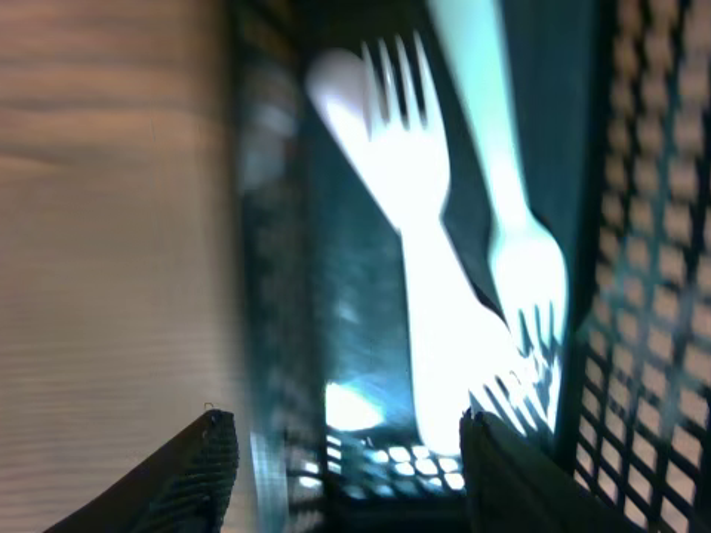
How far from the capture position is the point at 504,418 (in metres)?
0.20

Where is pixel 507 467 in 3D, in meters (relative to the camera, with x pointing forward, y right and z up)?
(0.071, 0.022, -0.029)

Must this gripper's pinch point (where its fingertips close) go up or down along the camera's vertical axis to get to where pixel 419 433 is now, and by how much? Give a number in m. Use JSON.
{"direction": "down", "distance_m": 0.037}

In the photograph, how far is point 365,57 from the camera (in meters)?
0.17

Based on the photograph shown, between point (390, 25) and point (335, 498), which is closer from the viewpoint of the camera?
point (390, 25)

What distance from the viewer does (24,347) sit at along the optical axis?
7.77 inches

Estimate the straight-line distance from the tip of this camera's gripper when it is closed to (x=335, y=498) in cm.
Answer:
13.5

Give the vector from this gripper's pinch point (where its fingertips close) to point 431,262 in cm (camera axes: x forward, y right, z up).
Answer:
(9.1, 3.3, 3.5)

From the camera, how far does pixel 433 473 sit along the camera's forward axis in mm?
209

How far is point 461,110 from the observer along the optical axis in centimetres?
17.2

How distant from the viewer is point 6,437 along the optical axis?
0.680ft

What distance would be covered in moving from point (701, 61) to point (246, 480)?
0.22 meters

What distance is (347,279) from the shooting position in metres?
0.19

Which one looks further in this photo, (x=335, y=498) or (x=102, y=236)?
(x=335, y=498)

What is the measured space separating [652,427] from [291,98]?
16.1 centimetres

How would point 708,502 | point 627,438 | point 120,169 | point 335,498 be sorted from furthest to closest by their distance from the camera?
1. point 335,498
2. point 120,169
3. point 627,438
4. point 708,502

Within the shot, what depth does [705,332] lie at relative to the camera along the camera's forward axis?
0.412ft

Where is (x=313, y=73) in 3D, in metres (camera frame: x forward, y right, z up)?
(0.172, -0.015, 0.069)

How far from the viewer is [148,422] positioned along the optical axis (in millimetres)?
207

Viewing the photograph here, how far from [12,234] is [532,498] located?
206mm

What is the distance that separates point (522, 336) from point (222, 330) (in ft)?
0.40

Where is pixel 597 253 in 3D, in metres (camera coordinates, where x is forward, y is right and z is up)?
(0.175, 0.087, 0.005)

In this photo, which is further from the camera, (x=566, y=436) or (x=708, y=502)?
(x=566, y=436)

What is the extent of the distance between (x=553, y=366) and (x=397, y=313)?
2.62 inches

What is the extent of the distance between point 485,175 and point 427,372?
3.20 inches

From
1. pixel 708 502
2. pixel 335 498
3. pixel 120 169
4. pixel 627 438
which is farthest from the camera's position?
pixel 335 498

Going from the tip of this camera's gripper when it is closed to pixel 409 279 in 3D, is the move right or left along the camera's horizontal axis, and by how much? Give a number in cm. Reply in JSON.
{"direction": "right", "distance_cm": 2.4}
